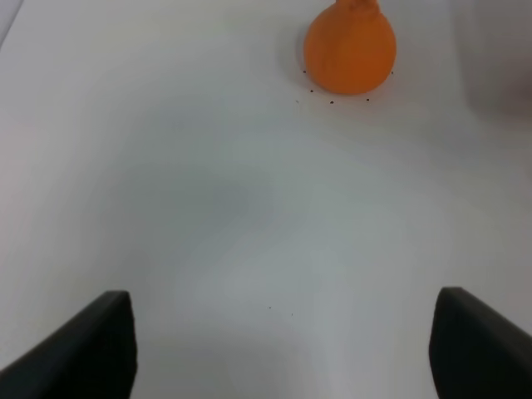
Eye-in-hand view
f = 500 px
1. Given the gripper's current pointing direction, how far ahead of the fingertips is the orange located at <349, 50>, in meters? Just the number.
0.339
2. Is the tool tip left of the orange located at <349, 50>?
yes
